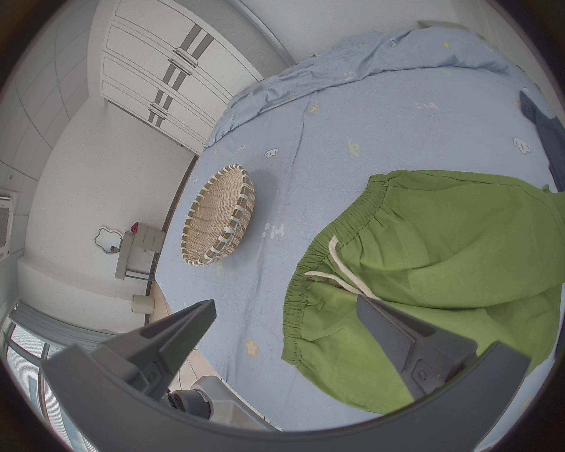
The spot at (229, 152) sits 62.0 centimetres from the camera.
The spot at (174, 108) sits 111.1 centimetres from the camera.
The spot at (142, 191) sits 195.5 centimetres from the camera.
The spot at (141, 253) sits 226.4 centimetres from the camera.
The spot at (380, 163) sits 22.1 centimetres from the camera.
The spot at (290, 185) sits 32.6 centimetres from the camera.
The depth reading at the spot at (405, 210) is 15.5 centimetres.
